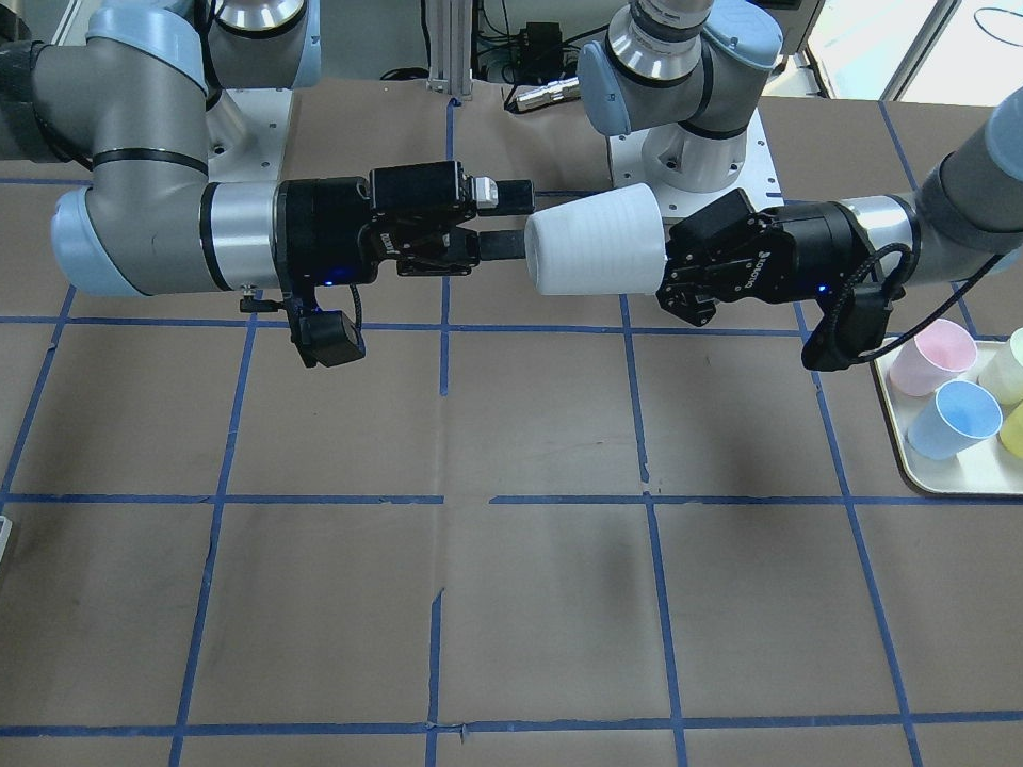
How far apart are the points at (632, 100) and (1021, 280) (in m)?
0.626
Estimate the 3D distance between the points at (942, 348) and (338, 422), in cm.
75.7
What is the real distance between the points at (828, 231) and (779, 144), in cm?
71.1
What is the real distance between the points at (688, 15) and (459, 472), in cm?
56.6
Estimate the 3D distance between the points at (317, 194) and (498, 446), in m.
0.457
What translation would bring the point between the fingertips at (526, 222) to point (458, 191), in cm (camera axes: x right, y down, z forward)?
-4.5, -0.3, -7.1
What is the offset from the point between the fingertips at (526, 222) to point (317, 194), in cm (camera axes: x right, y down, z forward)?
-14.2, -1.1, -3.4
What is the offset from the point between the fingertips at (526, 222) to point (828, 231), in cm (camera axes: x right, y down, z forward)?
22.3, 0.4, 1.4
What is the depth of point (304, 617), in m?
0.780
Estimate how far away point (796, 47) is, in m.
2.193
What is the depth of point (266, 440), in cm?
88.1
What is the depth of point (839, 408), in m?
0.940
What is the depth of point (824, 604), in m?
0.815
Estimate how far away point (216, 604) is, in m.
0.780
